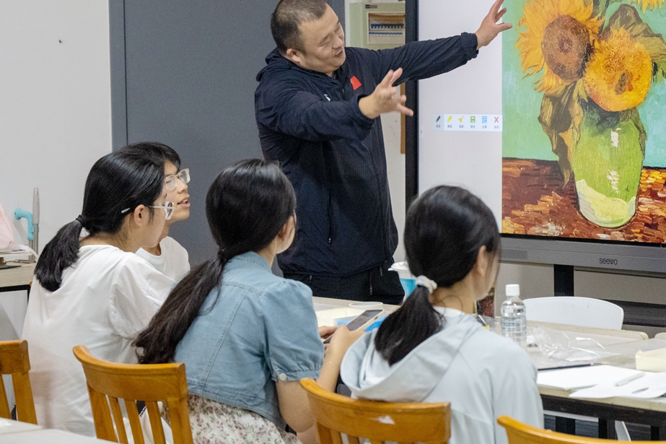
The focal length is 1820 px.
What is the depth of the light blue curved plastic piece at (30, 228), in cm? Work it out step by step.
Endpoints: (15, 209), (33, 238)
True size: about 15.1 cm
Size in the image = sqrt((33 - 15)^2 + (238 - 209)^2) = 34 px
Distance = focal length * true size / size in the image = 1820 * 15.1 / 34 = 808.3 cm
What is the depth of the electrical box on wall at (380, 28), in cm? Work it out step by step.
Endpoints: (349, 25), (404, 25)
True size: about 26.1 cm
Size in the image = 404 - 349 = 55 px
Distance = focal length * true size / size in the image = 1820 * 26.1 / 55 = 863.7 cm
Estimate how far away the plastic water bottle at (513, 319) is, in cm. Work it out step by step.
Endpoints: (518, 284), (520, 345)
True size: about 15.0 cm
Size in the image = sqrt((520 - 518)^2 + (345 - 284)^2) = 61 px
Distance = focal length * true size / size in the image = 1820 * 15.0 / 61 = 447.5 cm
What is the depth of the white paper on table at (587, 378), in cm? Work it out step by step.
Endpoints: (536, 382), (637, 372)
True size: about 21.1 cm
Size in the image = sqrt((637 - 536)^2 + (382 - 372)^2) = 101 px
Distance = focal length * true size / size in the image = 1820 * 21.1 / 101 = 380.2 cm
